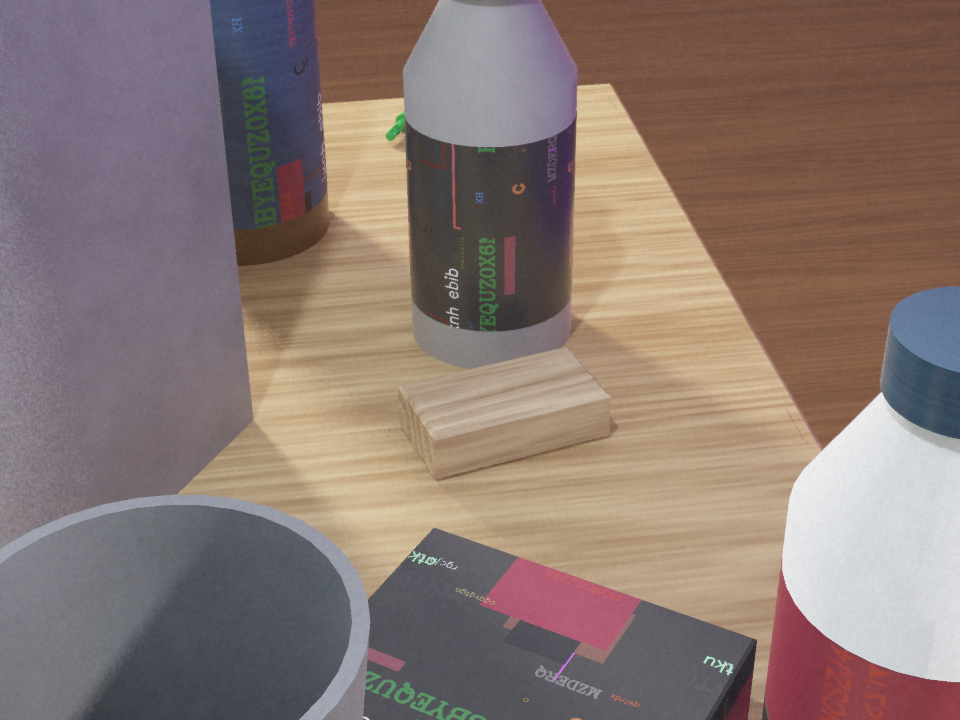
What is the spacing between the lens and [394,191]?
0.62 m

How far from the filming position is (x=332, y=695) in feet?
0.80

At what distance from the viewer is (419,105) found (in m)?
0.47

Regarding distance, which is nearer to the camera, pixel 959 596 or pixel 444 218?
pixel 959 596

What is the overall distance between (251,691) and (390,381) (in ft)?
0.71

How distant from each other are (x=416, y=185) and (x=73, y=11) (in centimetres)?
14.8

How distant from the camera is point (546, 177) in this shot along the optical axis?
48.2 cm

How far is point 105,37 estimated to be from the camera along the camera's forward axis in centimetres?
38.0

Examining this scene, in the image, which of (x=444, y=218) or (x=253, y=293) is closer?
(x=444, y=218)

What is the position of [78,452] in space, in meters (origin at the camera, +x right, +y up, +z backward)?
(-0.105, -0.024, -0.409)

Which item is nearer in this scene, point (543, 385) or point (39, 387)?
point (39, 387)

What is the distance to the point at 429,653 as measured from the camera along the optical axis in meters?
0.36

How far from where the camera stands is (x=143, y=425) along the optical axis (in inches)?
17.10

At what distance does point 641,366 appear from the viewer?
0.51 meters

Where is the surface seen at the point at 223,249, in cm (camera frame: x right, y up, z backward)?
(-7.4, 3.2, -45.1)

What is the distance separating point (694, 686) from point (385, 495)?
13.5cm

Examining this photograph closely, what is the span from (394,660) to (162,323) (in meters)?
0.13

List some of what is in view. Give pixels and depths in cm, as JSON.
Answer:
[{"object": "bolt", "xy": [396, 127], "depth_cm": 66.2}]
